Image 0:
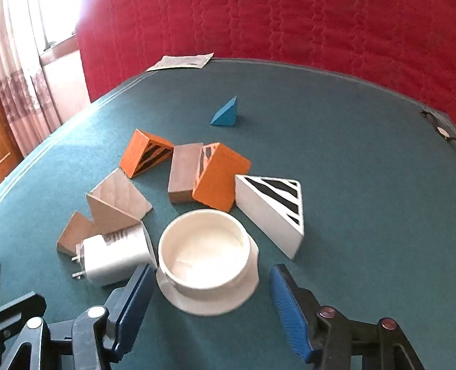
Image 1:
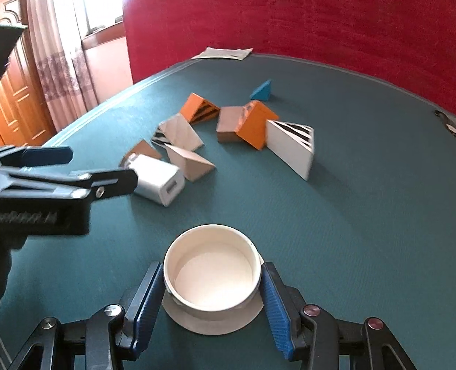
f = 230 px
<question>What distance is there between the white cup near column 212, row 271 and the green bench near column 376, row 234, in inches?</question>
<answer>roughly 4.8 inches</answer>
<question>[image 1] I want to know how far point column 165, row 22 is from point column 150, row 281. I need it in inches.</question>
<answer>roughly 34.1 inches</answer>
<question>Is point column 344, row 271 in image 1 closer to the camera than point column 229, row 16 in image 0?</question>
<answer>yes</answer>
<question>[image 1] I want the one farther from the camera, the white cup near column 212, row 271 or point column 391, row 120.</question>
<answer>point column 391, row 120</answer>
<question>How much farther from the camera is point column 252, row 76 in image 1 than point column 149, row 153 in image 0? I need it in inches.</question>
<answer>8.0 inches</answer>
